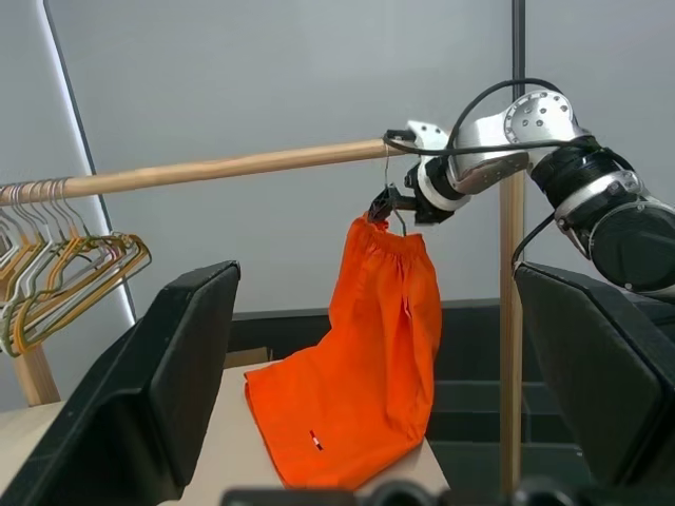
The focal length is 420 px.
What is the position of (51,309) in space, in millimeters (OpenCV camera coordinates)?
(-378, 74, 552)

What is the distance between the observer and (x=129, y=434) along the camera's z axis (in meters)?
0.063

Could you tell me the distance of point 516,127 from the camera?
370mm

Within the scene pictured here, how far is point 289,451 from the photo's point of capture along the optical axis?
1.536 ft

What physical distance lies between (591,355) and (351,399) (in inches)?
19.43

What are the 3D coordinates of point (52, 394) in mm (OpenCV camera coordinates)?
(-444, 222, 650)

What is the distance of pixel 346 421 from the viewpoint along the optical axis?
19.75 inches

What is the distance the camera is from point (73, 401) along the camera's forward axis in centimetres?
6.1

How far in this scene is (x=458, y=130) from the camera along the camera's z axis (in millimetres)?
416

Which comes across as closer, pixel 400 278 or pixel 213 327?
pixel 213 327

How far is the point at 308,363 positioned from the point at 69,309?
1.131 feet

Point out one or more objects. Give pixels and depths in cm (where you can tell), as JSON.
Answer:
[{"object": "wooden rail", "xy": [212, 170], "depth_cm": 62.9}, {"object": "orange shorts", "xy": [369, 347]}]

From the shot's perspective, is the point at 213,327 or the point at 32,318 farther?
the point at 32,318

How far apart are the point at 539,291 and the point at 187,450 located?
3.16 inches

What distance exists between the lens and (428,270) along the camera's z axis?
491 millimetres

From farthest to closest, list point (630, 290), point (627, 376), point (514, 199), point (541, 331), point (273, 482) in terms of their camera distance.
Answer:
point (514, 199)
point (273, 482)
point (630, 290)
point (541, 331)
point (627, 376)

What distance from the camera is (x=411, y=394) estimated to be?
1.532 feet
